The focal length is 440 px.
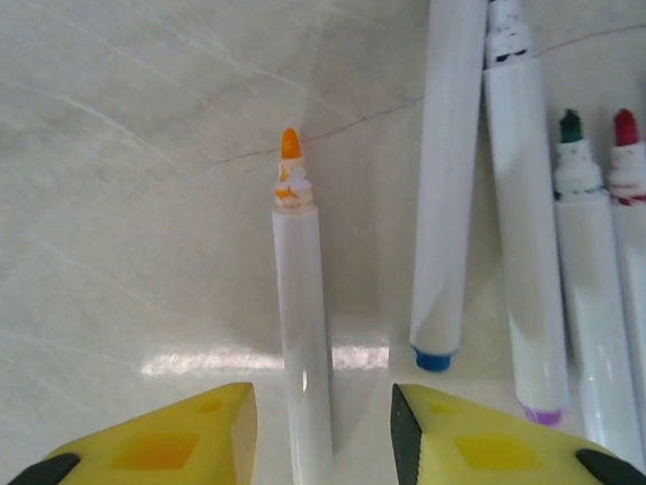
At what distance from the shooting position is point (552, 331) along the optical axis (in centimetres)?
8.8

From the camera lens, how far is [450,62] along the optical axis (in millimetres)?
79

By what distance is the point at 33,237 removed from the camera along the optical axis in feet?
0.331

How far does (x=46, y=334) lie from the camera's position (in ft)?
0.360

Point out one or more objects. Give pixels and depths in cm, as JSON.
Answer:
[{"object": "uncapped orange-tipped white pen", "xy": [302, 351], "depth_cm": 10.2}]

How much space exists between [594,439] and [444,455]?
5.4 cm

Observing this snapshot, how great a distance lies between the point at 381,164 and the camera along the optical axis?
3.41 inches

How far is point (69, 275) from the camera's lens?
10.3 centimetres

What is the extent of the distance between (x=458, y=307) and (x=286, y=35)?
0.061 metres

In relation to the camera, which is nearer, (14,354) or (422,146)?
(422,146)

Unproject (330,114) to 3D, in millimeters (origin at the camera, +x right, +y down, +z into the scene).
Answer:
(2, -24, 85)

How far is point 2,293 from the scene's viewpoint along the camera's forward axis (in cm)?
10.7

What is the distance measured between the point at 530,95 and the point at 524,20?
1.2 cm

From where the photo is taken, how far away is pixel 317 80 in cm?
8.3

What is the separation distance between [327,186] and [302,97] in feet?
0.059

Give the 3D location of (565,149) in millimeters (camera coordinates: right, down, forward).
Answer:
(43, -17, 79)

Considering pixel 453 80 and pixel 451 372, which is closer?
pixel 453 80
